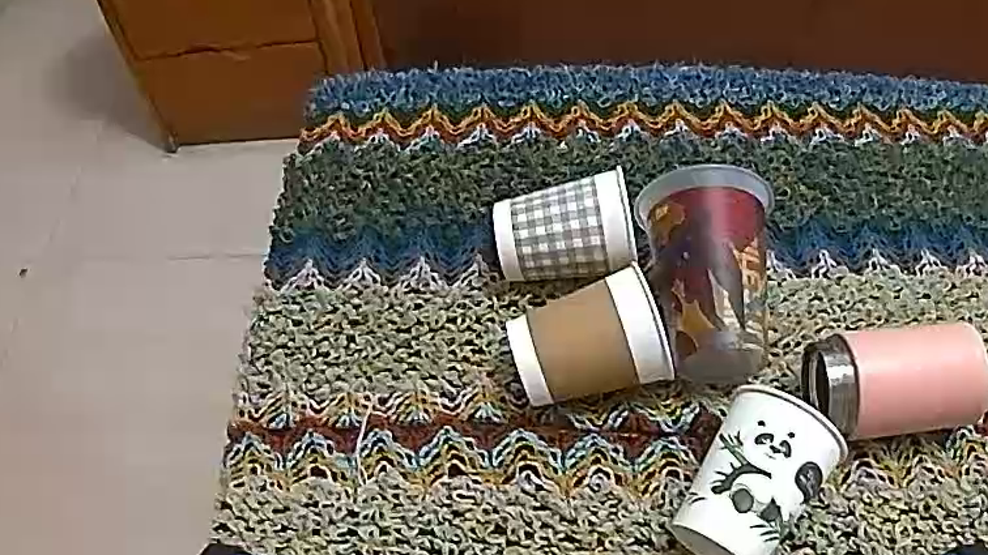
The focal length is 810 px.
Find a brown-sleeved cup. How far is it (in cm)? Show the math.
Pixel: (590, 338)
Edge pixels: (518, 370), (659, 320)
Apparent span = sqrt((659 - 518)^2 + (370 - 320)^2) = 150 px
Physical span ≈ 8.2 cm
Depth = focal length * physical span / apparent span = 810 * 8.2 / 150 = 44.3 cm
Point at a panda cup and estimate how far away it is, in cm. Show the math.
Pixel: (759, 478)
Edge pixels: (703, 457), (806, 508)
Apparent span = sqrt((806 - 703)^2 + (508 - 457)^2) = 115 px
Physical span ≈ 6.0 cm
Depth = focal length * physical span / apparent span = 810 * 6.0 / 115 = 42.3 cm
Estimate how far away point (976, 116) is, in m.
0.63
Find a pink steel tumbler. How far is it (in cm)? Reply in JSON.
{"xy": [901, 378], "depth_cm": 42.8}
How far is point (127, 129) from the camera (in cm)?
156.6
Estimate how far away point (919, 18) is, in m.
1.38
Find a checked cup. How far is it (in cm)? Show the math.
Pixel: (563, 223)
Edge pixels: (495, 252), (633, 218)
Apparent span = sqrt((633 - 495)^2 + (252 - 218)^2) = 142 px
Physical span ≈ 8.8 cm
Depth = focal length * physical span / apparent span = 810 * 8.8 / 142 = 50.2 cm
